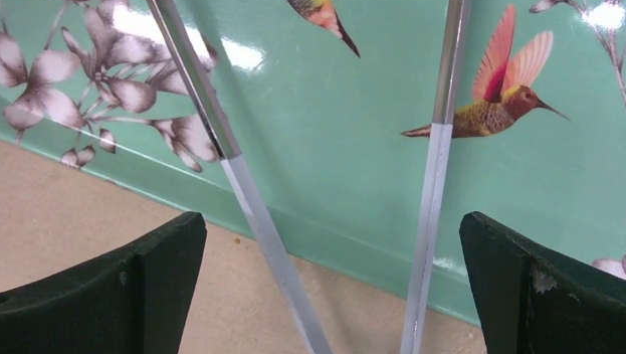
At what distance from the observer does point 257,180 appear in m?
0.198

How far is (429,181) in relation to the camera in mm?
189

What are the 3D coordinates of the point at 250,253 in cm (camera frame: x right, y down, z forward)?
(-2.9, 3.6, 20.8)

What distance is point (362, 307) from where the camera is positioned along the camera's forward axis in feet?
0.680

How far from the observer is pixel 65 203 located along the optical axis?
0.698 feet

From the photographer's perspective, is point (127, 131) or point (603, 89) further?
point (127, 131)

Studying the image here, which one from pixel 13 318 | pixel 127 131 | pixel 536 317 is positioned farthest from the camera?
pixel 127 131

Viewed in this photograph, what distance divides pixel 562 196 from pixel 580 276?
0.111m

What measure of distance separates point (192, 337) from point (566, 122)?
0.661ft

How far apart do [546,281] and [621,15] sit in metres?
0.143

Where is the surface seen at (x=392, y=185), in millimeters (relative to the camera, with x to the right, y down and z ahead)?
(35, 4, 192)

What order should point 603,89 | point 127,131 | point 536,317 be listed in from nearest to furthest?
point 536,317
point 603,89
point 127,131

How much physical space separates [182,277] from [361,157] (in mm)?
93

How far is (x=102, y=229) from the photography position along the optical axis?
0.213 m

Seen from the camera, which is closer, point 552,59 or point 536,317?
point 536,317

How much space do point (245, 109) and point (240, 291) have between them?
0.087 m

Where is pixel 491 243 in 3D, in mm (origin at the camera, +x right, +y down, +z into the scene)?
(50, 19, 119)

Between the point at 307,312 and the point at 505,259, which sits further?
the point at 307,312

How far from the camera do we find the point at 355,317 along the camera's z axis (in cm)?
20.8

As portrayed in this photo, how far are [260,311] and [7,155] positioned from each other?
0.141 meters

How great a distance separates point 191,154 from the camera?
0.652 feet

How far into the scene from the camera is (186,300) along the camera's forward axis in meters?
0.137

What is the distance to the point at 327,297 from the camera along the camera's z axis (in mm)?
208
